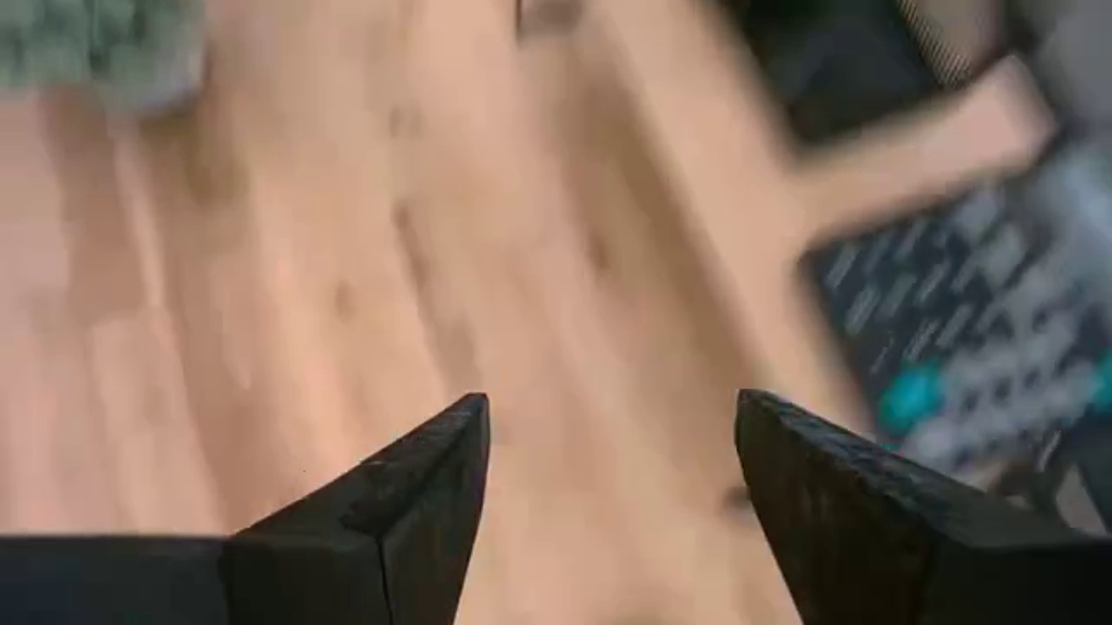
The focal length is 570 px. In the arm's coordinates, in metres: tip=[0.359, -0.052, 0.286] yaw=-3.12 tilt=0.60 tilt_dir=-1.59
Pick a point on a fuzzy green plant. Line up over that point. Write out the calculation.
Fuzzy green plant: pixel (75, 42)
Spot straight below the gripper: (562, 439)
Gap right in the image: about -0.285 m
Gap up in the image: about 0.221 m
Image right, in the arm's axes = (cos(yaw), sin(yaw)) = (cos(-3.12), sin(-3.12)) = (-1.000, -0.022)
Image up, in the arm's axes = (-sin(yaw), cos(yaw)) = (0.022, -1.000)
Move = gap right * image right + gap up * image up = -0.285 * (-1.000, -0.022) + 0.221 * (0.022, -1.000) = (0.290, -0.215) m
Target = tip + move = (0.359, -0.052) + (0.290, -0.215) = (0.649, -0.267) m
Length of the move = sqrt(0.290^2 + (-0.215)^2) = 0.361 m
Already lined up (within 0.02 m)? 0.361 >= 0.02, so no
